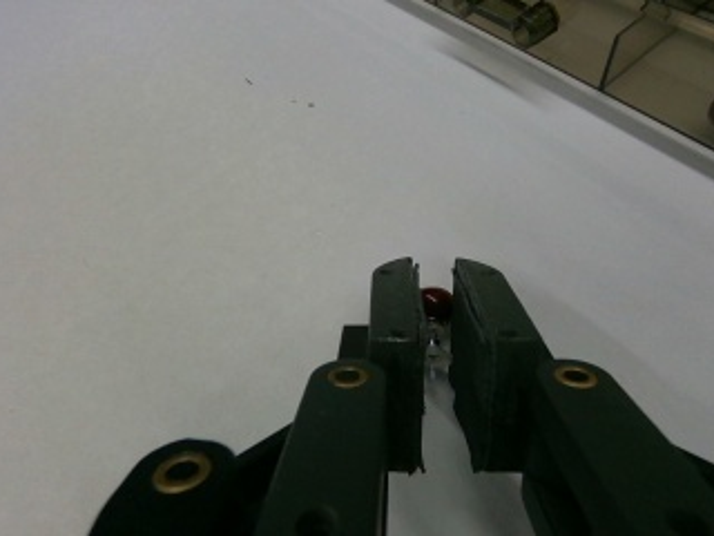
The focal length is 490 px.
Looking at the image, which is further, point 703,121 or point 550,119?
point 550,119

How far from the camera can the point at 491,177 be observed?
13.5 cm

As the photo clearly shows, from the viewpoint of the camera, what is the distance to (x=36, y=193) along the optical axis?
164 mm

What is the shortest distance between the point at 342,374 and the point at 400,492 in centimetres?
4.4

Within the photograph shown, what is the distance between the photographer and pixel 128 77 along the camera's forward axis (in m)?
0.190

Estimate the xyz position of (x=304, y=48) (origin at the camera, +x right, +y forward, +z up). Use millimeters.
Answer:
(-19, 182, 82)

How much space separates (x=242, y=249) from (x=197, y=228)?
17mm

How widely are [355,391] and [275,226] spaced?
3.29 inches

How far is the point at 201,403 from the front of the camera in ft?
0.378

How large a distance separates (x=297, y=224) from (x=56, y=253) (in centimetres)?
7.2

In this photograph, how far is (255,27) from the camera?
7.65 inches

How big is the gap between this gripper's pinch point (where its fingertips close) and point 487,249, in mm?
24

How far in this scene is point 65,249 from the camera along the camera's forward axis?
14.8cm

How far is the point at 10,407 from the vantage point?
0.123 metres

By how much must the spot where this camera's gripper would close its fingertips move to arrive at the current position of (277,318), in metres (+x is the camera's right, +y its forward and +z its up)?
(-0.037, 0.012, -0.006)

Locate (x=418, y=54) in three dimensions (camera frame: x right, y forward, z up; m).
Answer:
(0.022, 0.170, 0.075)

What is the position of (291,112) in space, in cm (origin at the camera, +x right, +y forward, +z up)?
(-2.2, 16.4, 5.2)

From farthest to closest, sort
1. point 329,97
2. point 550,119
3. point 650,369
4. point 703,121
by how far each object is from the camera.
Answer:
point 329,97 → point 550,119 → point 703,121 → point 650,369

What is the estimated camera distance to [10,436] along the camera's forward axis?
119 mm

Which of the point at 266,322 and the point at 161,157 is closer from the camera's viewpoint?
the point at 266,322

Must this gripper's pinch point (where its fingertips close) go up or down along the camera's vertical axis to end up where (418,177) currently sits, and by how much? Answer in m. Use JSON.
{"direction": "up", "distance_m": 0.033}

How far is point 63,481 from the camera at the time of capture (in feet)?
0.365

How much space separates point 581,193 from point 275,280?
3.37 inches

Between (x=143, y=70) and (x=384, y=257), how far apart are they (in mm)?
131

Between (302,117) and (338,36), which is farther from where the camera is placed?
(338,36)

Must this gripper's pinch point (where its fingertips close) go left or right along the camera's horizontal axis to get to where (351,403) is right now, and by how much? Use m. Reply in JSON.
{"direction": "left", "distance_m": 0.018}

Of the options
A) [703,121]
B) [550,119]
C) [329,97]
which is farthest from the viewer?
[329,97]
